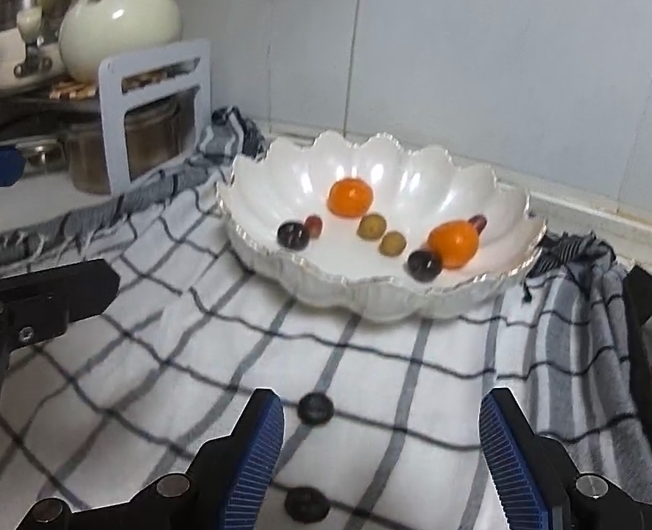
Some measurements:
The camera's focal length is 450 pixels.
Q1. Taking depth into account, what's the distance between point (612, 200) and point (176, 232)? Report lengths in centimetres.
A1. 48.1

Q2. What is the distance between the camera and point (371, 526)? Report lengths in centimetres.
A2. 20.4

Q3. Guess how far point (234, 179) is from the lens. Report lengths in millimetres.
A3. 400

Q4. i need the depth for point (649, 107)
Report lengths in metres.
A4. 0.375

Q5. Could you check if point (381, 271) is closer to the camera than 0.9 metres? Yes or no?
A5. yes

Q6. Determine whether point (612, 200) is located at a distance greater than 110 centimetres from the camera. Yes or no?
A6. no

